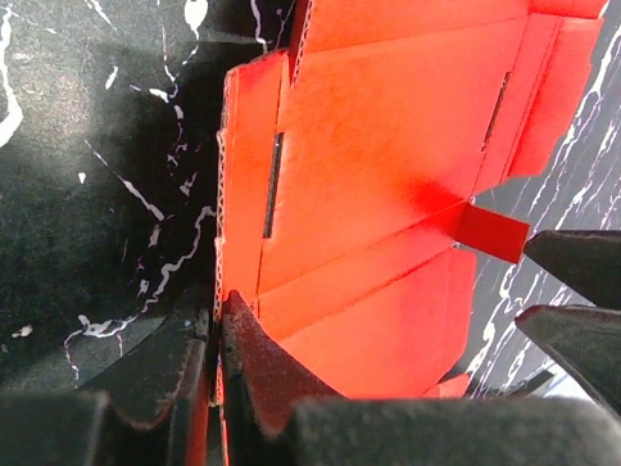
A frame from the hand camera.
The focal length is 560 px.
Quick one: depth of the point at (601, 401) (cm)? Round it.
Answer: about 22 cm
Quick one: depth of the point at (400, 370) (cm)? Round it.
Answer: about 27 cm
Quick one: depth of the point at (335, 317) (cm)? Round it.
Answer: about 21 cm
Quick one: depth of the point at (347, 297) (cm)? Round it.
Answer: about 21 cm
